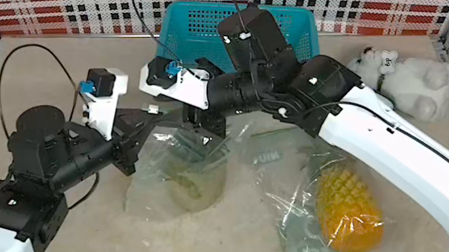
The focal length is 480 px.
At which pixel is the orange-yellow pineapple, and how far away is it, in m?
(351, 210), 0.826 m
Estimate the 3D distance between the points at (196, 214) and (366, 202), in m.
0.31
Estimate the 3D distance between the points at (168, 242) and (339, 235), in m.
0.31
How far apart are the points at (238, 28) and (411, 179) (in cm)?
24.1
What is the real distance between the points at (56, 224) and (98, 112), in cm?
14.8
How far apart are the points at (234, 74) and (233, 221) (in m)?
0.41
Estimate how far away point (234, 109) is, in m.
0.62
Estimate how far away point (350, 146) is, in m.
0.52
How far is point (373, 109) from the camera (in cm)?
51.3
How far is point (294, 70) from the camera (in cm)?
55.5
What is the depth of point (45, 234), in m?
0.56
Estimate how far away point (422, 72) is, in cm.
100.1
